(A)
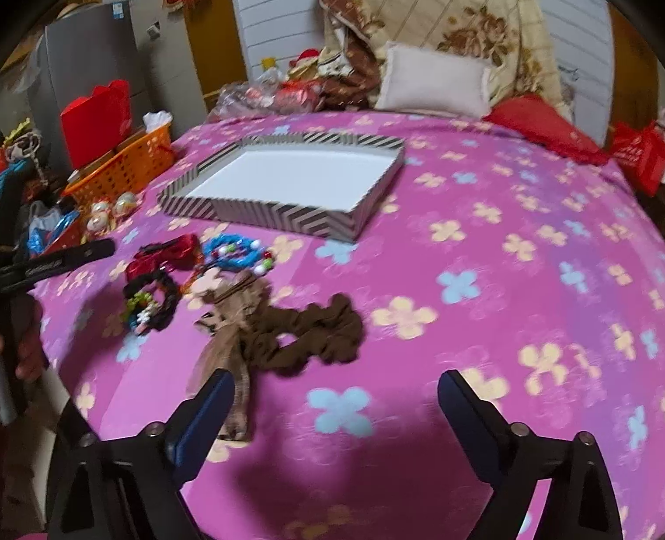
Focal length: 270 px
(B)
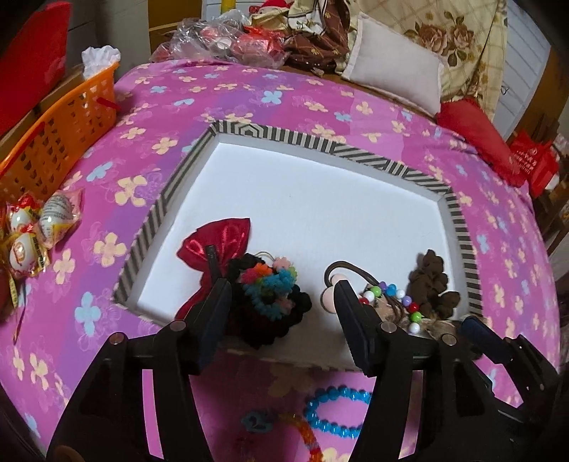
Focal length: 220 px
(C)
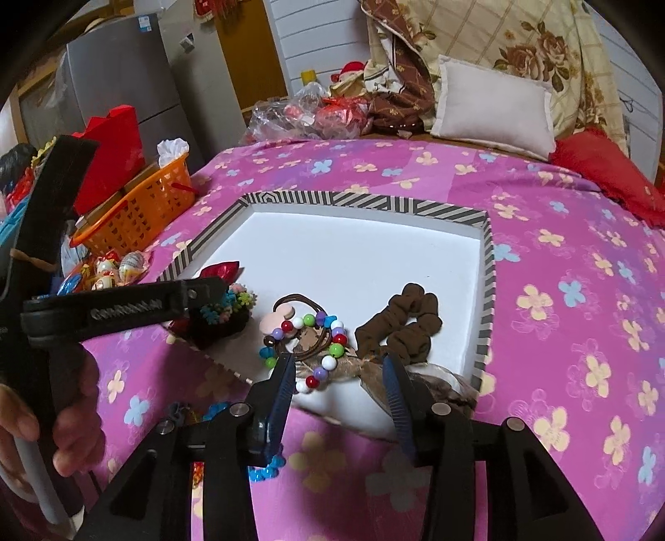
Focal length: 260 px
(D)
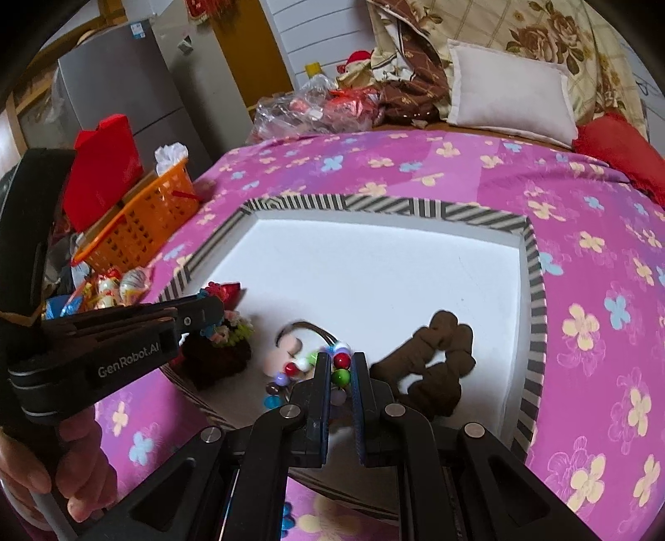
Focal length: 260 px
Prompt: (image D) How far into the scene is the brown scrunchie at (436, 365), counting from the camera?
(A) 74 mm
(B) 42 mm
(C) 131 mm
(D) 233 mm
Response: C

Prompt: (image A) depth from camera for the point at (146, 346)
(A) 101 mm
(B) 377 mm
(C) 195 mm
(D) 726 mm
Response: C

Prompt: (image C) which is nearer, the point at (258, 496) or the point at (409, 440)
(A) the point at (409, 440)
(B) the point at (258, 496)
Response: A

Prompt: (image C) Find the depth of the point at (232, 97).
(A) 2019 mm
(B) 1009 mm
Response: B

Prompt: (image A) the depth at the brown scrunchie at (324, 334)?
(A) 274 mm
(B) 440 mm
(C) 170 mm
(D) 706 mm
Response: C

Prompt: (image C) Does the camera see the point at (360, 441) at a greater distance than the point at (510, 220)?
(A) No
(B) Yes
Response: A

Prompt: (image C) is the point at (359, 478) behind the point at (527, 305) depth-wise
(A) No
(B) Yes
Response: A

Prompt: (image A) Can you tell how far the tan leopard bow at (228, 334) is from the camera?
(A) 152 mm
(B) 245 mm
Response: A

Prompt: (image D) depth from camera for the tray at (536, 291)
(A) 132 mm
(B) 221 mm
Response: A

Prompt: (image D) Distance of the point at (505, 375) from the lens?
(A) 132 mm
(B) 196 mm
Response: A

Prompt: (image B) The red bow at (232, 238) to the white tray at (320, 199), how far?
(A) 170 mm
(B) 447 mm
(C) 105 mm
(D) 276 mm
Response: C

